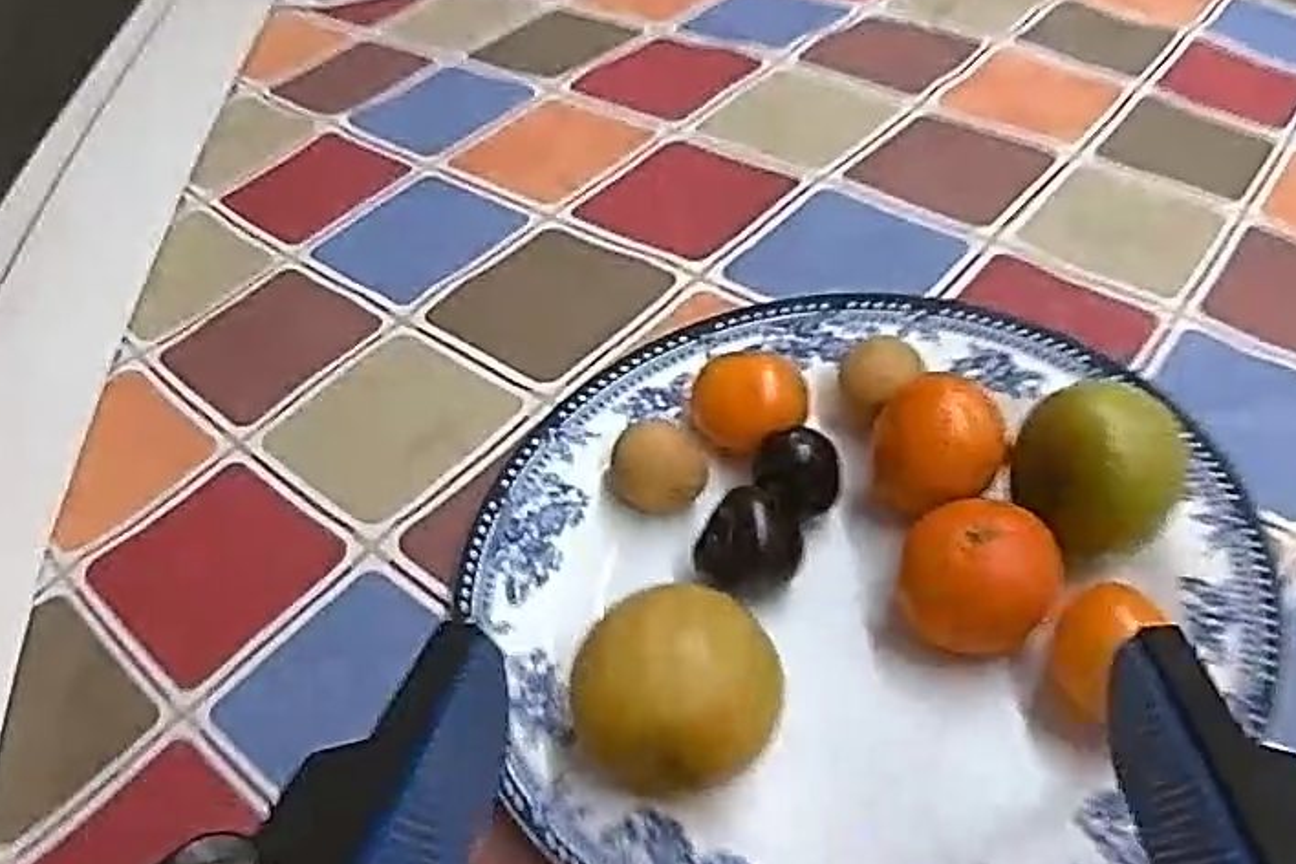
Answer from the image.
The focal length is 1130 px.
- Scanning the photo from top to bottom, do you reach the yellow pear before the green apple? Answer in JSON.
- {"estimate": "no"}
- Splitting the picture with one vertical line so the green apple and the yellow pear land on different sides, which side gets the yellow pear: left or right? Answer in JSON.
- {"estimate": "left"}
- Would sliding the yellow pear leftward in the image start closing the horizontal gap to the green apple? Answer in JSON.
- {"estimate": "no"}
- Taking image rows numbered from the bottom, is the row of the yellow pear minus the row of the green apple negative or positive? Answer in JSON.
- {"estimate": "negative"}
